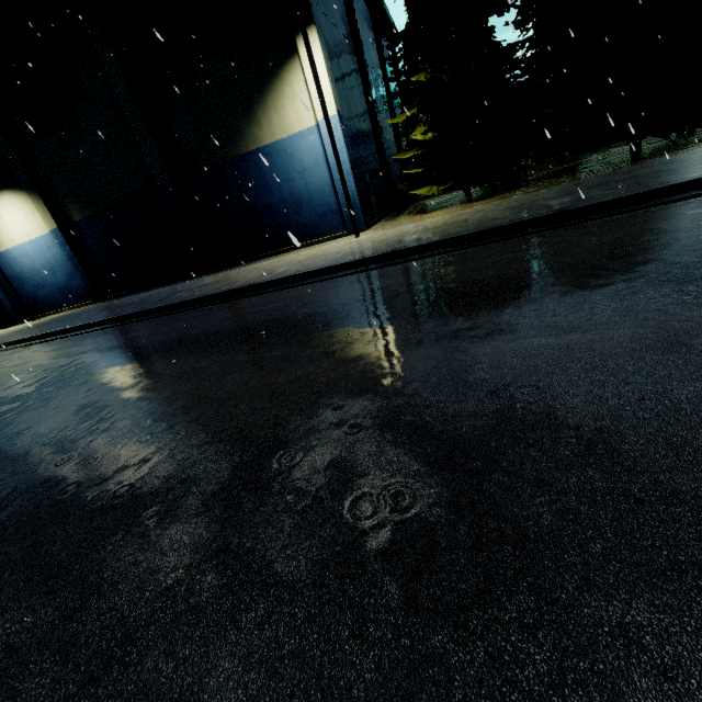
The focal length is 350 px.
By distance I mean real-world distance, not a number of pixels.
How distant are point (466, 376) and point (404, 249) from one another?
629 centimetres

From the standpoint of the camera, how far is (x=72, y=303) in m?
26.5

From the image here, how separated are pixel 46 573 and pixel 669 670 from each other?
357 centimetres

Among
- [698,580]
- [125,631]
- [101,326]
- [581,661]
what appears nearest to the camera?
[581,661]

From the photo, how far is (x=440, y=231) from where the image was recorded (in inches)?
386

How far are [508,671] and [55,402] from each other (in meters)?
7.66

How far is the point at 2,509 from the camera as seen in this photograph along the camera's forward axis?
346 centimetres

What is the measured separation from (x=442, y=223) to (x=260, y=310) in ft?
22.0

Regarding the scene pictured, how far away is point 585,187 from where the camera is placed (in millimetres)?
9875

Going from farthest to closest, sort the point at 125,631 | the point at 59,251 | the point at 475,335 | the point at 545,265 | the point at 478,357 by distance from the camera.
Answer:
the point at 59,251, the point at 545,265, the point at 475,335, the point at 478,357, the point at 125,631

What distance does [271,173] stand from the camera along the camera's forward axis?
60.1 ft

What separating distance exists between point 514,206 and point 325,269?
229 inches

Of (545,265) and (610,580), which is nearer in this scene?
(610,580)

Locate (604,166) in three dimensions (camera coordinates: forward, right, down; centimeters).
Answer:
(1430, 1035, -753)

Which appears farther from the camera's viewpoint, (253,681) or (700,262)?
(700,262)

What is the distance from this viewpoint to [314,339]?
5.44 m

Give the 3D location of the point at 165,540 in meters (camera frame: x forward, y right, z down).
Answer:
(2.48, -1.32, 1.34)

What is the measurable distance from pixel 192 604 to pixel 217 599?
153 mm

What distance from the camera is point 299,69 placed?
15891mm

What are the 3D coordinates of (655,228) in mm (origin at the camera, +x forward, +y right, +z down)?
(5695, 4939, -1984)

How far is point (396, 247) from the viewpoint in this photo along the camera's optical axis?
31.2 feet

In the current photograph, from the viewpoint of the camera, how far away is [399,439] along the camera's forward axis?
276 cm

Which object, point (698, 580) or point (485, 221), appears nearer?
point (698, 580)
